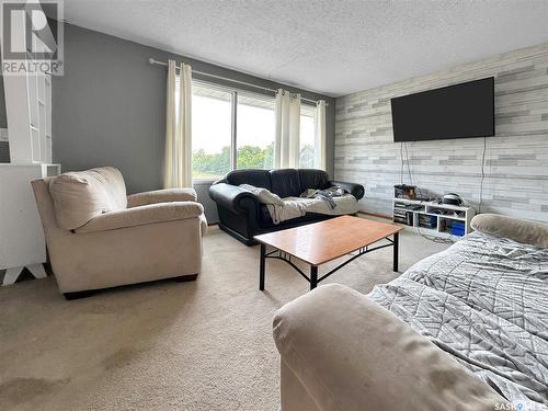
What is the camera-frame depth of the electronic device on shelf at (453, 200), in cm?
348.2
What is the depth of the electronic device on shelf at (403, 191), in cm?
404.1
